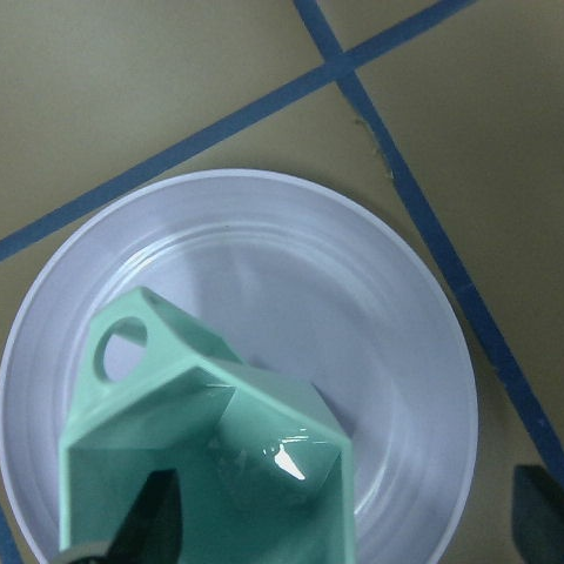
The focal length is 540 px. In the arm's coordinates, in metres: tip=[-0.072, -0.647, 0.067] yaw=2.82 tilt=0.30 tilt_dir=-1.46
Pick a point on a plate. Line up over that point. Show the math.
Plate: at (314, 290)
Where the gripper would land: (342, 479)
Gap right in the image ≈ -0.015 m
Gap up in the image ≈ 0.066 m
Image right, in the arm's axes = (cos(yaw), sin(yaw)) = (cos(2.82), sin(2.82)) = (-0.949, 0.316)
Image up, in the arm's axes = (-sin(yaw), cos(yaw)) = (-0.316, -0.949)
Move = gap right × image right + gap up × image up = -0.015 × (-0.949, 0.316) + 0.066 × (-0.316, -0.949) = (-0.007, -0.067) m
New position = tip + move = (-0.072, -0.647) + (-0.007, -0.067) = (-0.079, -0.714) m
Distance to move = √((-0.007)² + (-0.067)²) = 0.067 m
Lined up before moving (within 0.02 m)? 0.067 ≥ 0.02, so no
